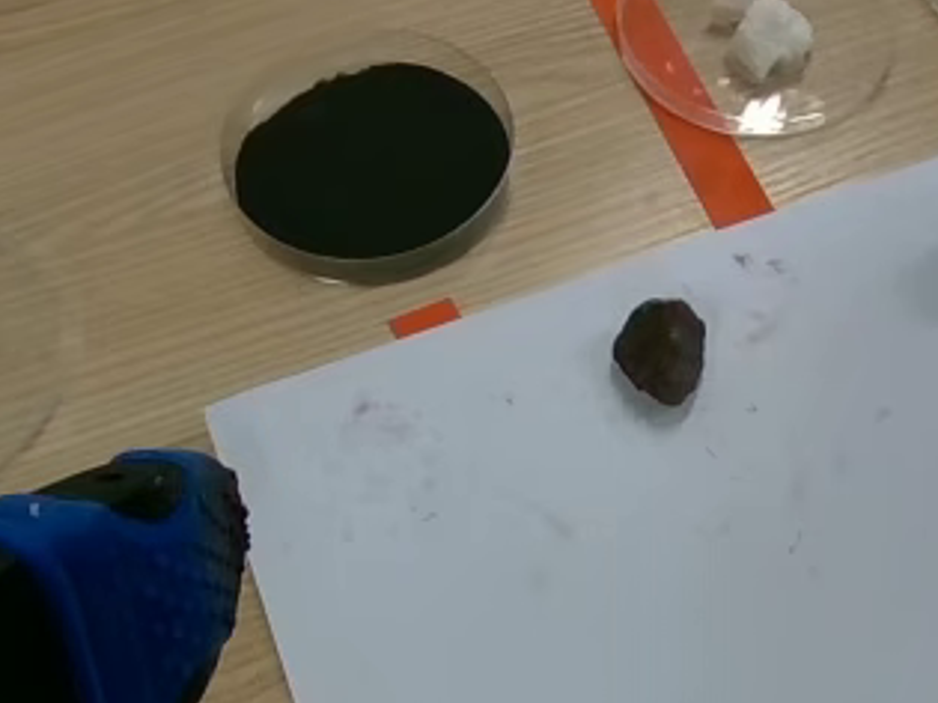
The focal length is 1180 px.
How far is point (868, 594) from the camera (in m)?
0.310
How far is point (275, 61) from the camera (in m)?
0.379
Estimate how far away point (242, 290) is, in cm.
34.5
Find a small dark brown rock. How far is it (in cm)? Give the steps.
Pixel: (662, 338)
Edge pixels: (643, 390), (686, 305)
Apparent size = √((686 − 643)² + (390 − 305)²) = 95 px
Actual size ≈ 2.6 cm
Depth = focal length × actual size ÷ apparent size = 1180 × 2.6 ÷ 95 = 32.3 cm
